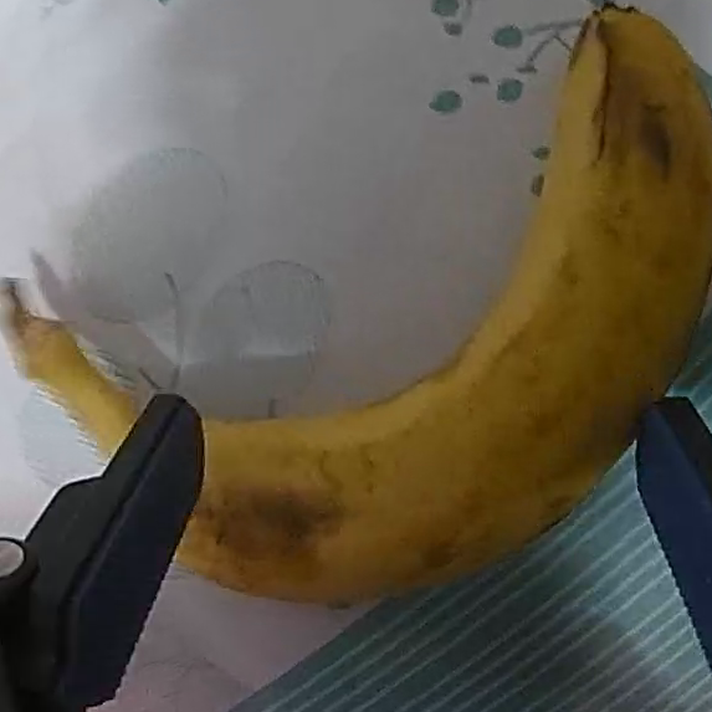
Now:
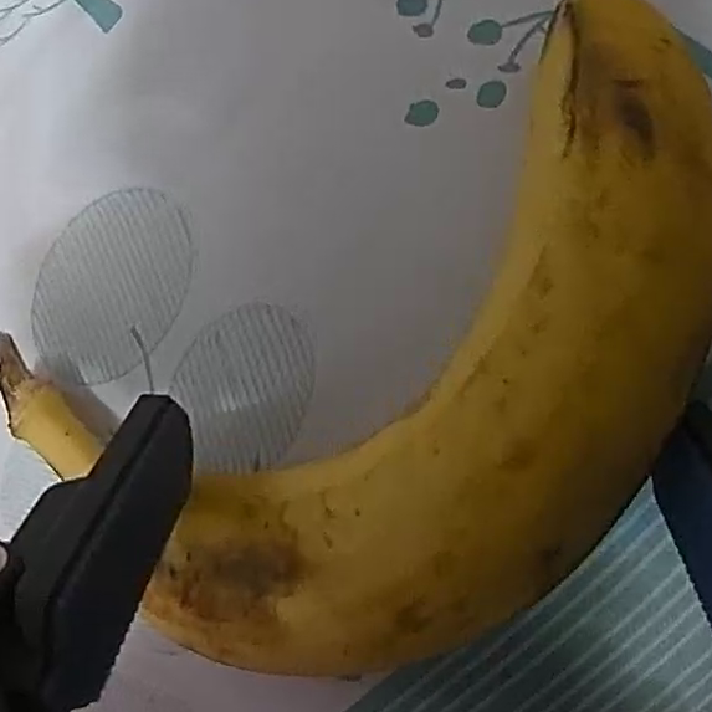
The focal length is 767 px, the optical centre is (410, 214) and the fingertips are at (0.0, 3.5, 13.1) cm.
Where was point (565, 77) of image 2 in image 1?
[597, 94]
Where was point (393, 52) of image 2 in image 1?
[424, 46]
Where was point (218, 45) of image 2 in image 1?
[265, 25]
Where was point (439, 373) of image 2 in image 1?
[465, 342]
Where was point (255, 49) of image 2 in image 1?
[299, 32]
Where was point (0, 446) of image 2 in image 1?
[19, 383]
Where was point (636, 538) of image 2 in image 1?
[606, 493]
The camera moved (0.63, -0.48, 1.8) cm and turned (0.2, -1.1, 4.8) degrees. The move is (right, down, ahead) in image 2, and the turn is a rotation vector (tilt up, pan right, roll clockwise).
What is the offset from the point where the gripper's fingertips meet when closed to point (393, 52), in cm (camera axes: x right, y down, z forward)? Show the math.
In image 1: (424, 46)
Lens distortion: small
Without the rotation = (424, 46) rotated by (-0.2, 1.1, -4.8) degrees = (425, 48)
Shift in x = 425 − 393 = 32 px
Pixels from centre = 425 − 410 = 15 px
Depth = (focal length × move right − pixels from centre × move ahead) ÷ shift = (767 × 0.63 − 15 × 1.8) ÷ 32 = (483.21 − 27) ÷ 32 = 456.21 ÷ 32 = 14.3 cm
Right of the camera = (x − centre x) × depth ÷ focal length = (393 − 410) × 14.3 ÷ 767 = -0.3 cm
Down from the camera = (y − centre y) × depth ÷ focal length = (52 − 214) × 14.3 ÷ 767 = -3.0 cm
From the fingertips = (right, down, depth) − fingertips = (-0.3, -3.0, 14.3) − (0.0, 3.5, 13.1) = (-0.3, -6.5, 1.2) cm
Would the fingertips close on that exact spot? no
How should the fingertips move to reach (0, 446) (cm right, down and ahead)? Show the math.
In image 1: (19, 383)
Lens distortion: too large to triangulate
Estimated depth ≈ 14.5 cm
Right of the camera ≈ -9.0 cm
Down from the camera ≈ 5.1 cm
From the fingertips = (right, down, depth) − fingertips = (-9.0, 5.1, 14.5) − (0.0, 3.5, 13.1) = (-9.0, 1.6, 1.4) cm
Would the fingertips close on that exact spot? no
